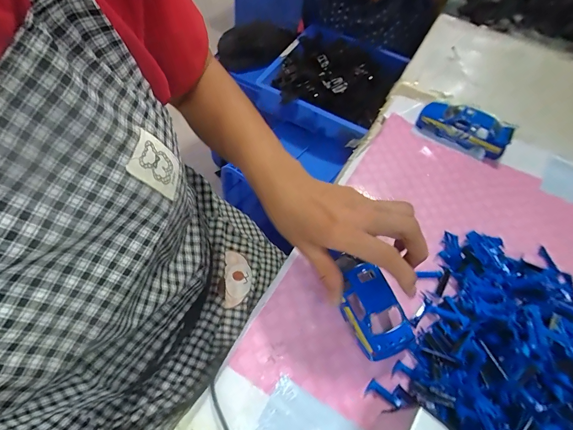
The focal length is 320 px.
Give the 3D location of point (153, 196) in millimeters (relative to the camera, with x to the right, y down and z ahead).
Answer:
(-99, -14, 241)

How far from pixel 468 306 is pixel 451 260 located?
0.172 feet

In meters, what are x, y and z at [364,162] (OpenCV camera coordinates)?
(0.107, -0.072, 0.443)

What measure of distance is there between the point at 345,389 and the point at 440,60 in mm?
643

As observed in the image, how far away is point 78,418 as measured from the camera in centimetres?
33.8

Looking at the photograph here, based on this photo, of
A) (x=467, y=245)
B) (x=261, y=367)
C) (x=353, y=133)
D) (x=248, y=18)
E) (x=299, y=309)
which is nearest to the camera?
(x=261, y=367)

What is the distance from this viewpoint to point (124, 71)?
22.4 centimetres

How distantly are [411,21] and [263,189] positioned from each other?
3.426ft

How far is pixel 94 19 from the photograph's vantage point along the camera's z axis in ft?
0.62

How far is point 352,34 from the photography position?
3.324ft

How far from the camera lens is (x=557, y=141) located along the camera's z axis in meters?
0.61

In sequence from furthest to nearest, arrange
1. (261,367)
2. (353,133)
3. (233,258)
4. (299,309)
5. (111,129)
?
(353,133) > (233,258) > (299,309) > (261,367) > (111,129)

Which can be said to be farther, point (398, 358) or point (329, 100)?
point (329, 100)

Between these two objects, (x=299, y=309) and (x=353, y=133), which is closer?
(x=299, y=309)

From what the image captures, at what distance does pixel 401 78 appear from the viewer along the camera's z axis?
57.7 cm

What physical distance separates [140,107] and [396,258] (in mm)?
225

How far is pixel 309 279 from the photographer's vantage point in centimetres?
34.2

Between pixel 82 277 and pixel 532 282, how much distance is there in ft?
1.38

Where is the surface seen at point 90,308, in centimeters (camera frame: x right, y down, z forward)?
(-13.7, 6.5, 22.5)

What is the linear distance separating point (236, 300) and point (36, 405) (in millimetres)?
245

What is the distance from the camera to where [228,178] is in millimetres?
794

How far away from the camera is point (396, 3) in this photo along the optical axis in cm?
103.6

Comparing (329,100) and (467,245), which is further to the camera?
(329,100)
